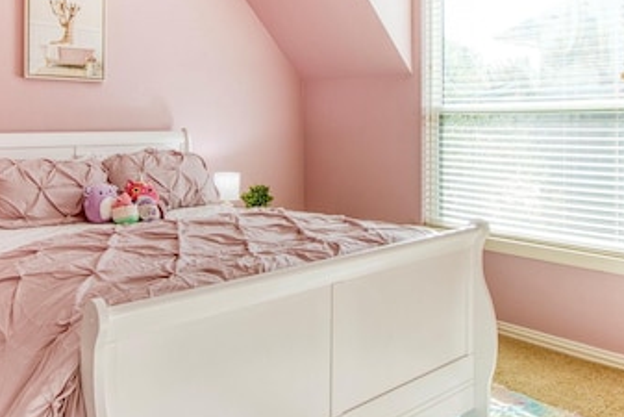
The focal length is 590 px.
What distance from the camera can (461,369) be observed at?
2211mm

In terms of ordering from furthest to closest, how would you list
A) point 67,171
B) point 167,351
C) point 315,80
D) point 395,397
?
point 315,80 → point 67,171 → point 395,397 → point 167,351

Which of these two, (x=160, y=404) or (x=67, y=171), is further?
(x=67, y=171)

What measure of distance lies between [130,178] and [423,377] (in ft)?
5.49

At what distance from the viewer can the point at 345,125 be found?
13.5 ft

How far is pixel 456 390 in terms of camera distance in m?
2.19

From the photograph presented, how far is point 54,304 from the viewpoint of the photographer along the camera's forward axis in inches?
58.0

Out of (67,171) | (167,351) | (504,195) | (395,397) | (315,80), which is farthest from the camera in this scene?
(315,80)

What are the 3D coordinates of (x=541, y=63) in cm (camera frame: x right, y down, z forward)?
(119, -76, 308)

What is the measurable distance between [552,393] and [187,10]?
9.43 ft

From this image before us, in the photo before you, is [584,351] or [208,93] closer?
[584,351]

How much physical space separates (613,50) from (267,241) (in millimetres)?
1975

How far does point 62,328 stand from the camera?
1382mm

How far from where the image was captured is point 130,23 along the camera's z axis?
11.0ft

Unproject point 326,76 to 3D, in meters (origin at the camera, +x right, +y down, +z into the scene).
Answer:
(0.10, -0.95, 4.15)

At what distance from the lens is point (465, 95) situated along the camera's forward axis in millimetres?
3452

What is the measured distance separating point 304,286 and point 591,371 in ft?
6.46

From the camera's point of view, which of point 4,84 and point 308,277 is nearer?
point 308,277

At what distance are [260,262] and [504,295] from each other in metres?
2.10

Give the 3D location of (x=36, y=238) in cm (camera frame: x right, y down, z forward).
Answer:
(-112, 11, 236)

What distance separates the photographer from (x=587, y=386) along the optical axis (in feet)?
9.24

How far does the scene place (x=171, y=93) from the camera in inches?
141

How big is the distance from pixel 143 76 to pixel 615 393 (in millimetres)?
2888
